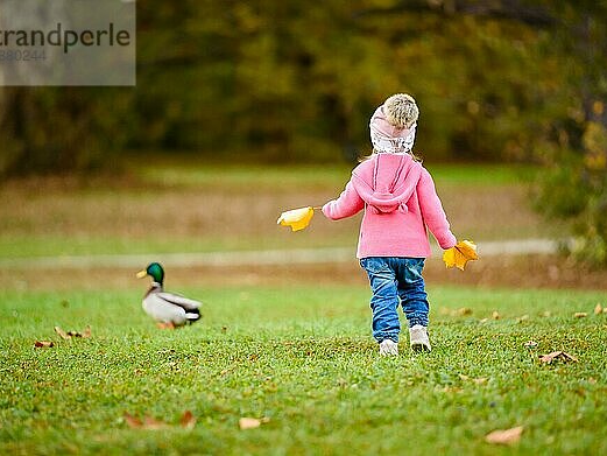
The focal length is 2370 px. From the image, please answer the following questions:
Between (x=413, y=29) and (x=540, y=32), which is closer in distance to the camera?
(x=540, y=32)

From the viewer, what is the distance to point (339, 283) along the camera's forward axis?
3272 cm

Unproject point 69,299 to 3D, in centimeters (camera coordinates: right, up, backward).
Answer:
(-262, -80, -2654)

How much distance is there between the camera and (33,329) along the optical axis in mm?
18990

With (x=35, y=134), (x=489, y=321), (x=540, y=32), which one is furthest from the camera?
(x=35, y=134)

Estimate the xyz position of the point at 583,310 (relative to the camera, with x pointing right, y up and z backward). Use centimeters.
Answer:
(230, -68, -1949)

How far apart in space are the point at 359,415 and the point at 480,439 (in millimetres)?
782

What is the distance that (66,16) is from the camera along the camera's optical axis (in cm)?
5314

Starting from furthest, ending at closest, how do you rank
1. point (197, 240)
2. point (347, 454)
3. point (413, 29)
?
1. point (413, 29)
2. point (197, 240)
3. point (347, 454)

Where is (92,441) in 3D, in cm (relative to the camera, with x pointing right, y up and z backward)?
(-92, -93, -1032)

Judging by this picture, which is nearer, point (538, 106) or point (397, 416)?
point (397, 416)

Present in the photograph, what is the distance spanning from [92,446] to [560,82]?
24.4 m

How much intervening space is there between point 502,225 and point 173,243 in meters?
8.07

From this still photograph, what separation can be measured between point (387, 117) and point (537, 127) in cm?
2108

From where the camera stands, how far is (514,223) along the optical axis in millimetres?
49426

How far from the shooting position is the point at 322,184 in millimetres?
65186

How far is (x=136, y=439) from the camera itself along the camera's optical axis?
33.7 feet

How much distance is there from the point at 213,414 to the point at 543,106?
26.2 m

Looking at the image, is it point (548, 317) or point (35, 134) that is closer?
point (548, 317)

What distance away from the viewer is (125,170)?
203 ft

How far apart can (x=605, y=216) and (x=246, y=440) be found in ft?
65.6

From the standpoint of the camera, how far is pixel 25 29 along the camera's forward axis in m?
51.6

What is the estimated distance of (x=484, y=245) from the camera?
4099cm
